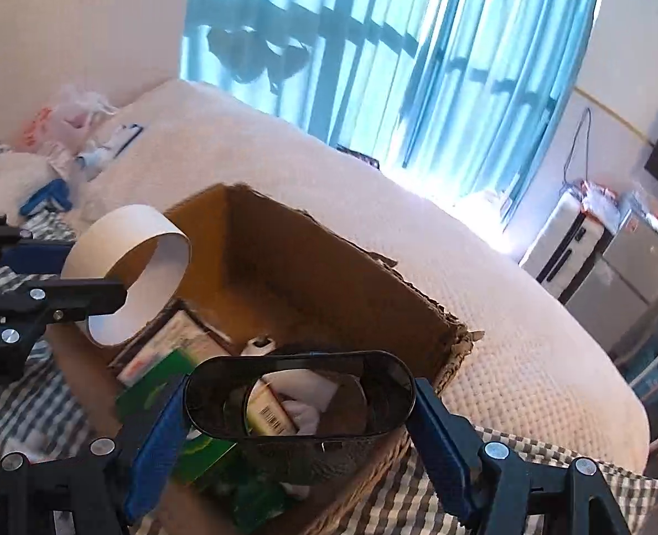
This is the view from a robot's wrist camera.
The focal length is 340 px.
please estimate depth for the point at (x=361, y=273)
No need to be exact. The camera is 28 cm from the point at (x=361, y=273).
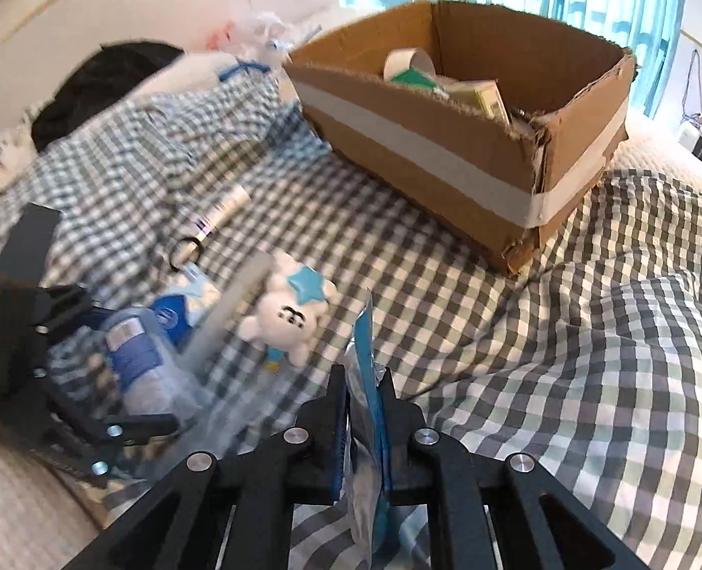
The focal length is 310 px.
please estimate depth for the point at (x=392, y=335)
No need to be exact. The camera is 20 cm from the point at (x=392, y=335).
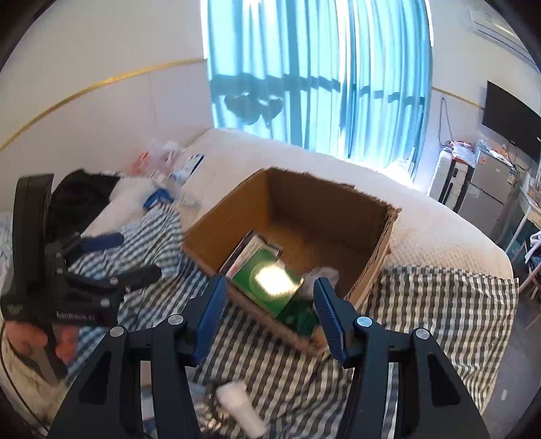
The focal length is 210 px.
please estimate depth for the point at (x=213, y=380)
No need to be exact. The camera is 25 cm from the point at (x=213, y=380).
